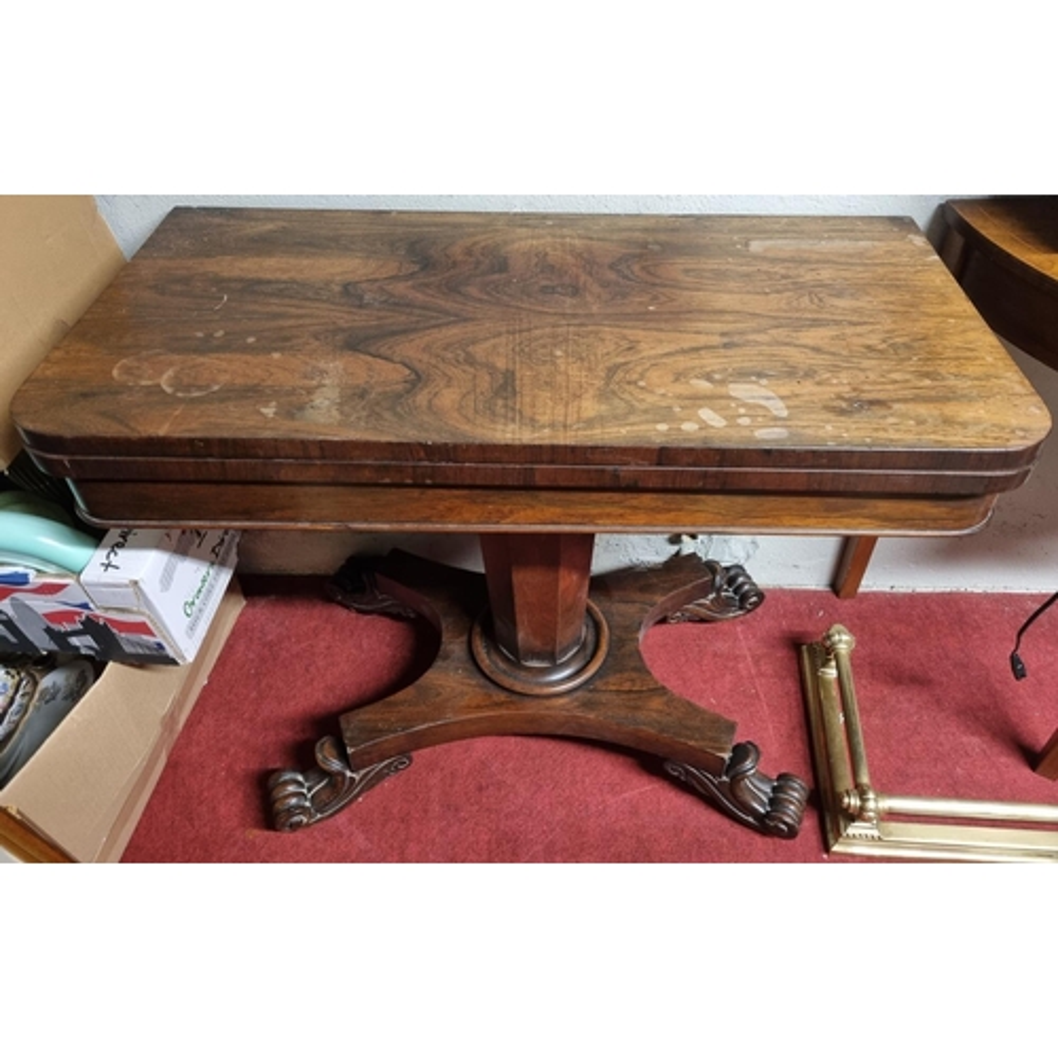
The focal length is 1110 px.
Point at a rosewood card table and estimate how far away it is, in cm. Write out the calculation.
Position in the image: (538, 439)
Edges: (13, 413), (1037, 447)
Size in the image = √((1037 − 13)² + (447 − 413)²) = 1025 px
Actual size ≈ 94.1 cm
Distance = focal length × actual size / size in the image = 1110 × 94.1 / 1025 = 101.9 cm
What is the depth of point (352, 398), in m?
0.98
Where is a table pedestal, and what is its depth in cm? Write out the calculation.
Position in the image: (540, 676)
Edges: (278, 773), (807, 790)
Size in the image = √((807 − 278)² + (790 − 773)²) = 529 px
Actual size ≈ 63.8 cm
Distance = focal length × actual size / size in the image = 1110 × 63.8 / 529 = 133.9 cm
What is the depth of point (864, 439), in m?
0.94
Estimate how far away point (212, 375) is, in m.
1.00
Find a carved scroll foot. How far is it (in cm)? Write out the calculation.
Position in the image: (324, 786)
Edges: (271, 809), (409, 756)
Size in the image = √((409 − 271)² + (809 − 756)²) = 148 px
Actual size ≈ 17.5 cm
Distance = focal length × actual size / size in the image = 1110 × 17.5 / 148 = 131.2 cm
